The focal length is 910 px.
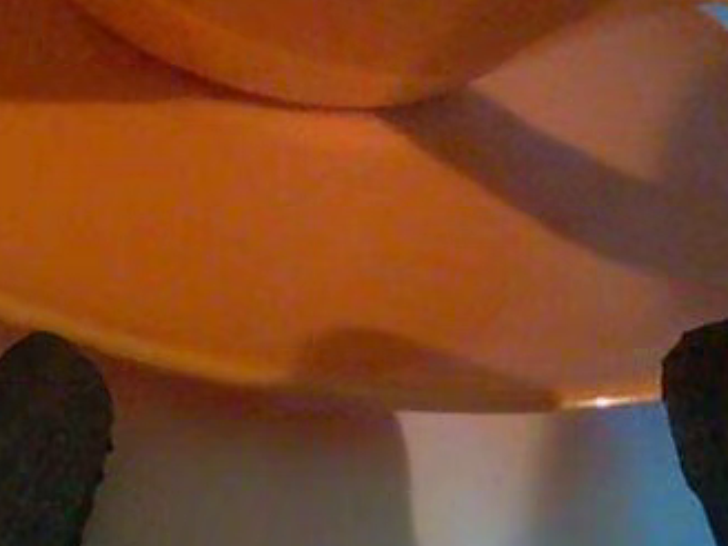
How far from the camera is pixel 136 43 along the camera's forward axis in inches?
5.47

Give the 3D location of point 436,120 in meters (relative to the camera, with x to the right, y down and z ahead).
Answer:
(0.013, -0.027, 0.164)

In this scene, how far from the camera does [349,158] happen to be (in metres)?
0.151

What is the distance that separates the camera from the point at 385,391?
0.330ft

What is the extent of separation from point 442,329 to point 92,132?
0.189ft

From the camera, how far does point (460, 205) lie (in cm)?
15.0

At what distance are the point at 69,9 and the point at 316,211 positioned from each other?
4.9cm

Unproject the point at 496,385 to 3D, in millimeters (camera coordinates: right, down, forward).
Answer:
(15, 13, 107)

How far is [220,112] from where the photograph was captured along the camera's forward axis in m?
0.144

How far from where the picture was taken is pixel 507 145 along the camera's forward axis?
0.164 metres

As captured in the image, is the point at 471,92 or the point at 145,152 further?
the point at 471,92

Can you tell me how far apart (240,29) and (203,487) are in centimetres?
6.1

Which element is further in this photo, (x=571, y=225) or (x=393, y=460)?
(x=571, y=225)

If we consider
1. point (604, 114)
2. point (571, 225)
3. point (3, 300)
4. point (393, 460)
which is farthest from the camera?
point (604, 114)

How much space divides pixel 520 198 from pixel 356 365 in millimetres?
57

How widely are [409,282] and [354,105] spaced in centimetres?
3.8

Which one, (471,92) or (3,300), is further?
(471,92)

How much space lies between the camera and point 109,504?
0.097m

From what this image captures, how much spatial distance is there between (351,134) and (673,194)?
0.192 ft

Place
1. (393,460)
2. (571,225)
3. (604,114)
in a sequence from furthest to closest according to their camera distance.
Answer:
(604,114)
(571,225)
(393,460)

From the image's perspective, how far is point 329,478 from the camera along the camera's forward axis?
4.27 inches

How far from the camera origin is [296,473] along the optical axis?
0.107 m

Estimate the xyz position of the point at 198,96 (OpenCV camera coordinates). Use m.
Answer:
(-0.027, -0.028, 0.144)
